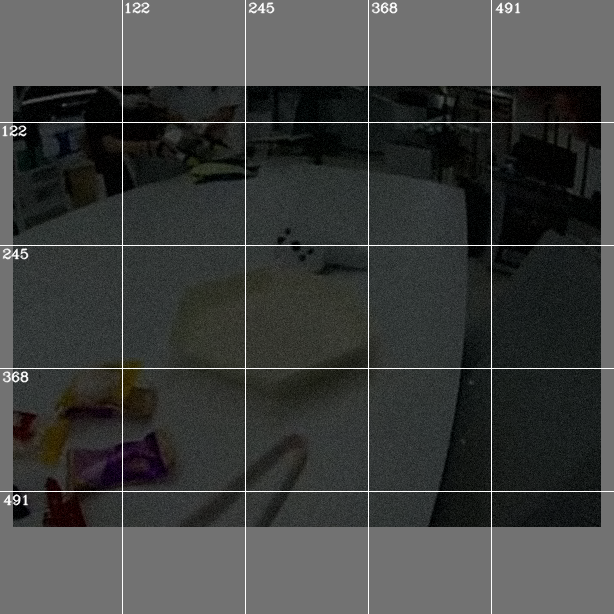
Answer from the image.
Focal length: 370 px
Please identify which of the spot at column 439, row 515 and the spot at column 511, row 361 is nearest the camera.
spot at column 439, row 515
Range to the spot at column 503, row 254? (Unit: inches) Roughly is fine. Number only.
101
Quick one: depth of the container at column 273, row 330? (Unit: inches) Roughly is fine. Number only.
15
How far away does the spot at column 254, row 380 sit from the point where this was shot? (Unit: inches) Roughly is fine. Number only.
12
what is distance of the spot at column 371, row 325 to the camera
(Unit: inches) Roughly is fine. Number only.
14
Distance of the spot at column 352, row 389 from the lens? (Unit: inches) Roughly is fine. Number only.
13
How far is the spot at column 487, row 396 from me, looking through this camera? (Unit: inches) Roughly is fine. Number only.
13
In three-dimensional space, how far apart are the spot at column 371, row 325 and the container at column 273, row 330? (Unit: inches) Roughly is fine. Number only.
4
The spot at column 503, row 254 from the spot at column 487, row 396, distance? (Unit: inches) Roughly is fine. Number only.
106
